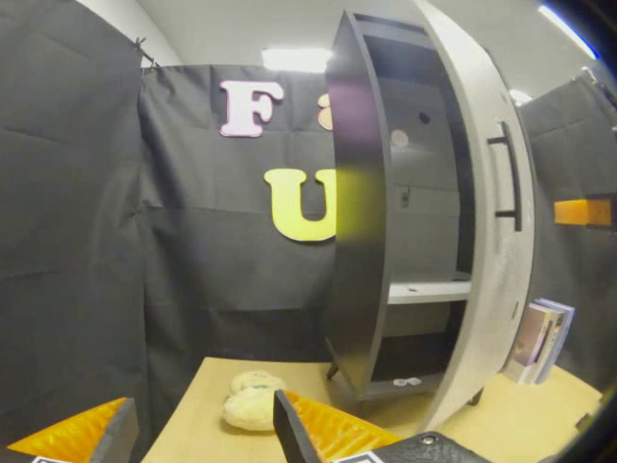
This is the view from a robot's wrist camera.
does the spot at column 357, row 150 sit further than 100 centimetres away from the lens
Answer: No.
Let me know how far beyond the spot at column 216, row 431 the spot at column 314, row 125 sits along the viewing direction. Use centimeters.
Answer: About 84.1 centimetres.
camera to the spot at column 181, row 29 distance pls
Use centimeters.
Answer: About 224.2 centimetres.
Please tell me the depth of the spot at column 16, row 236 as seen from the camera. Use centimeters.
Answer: About 43.9 centimetres.
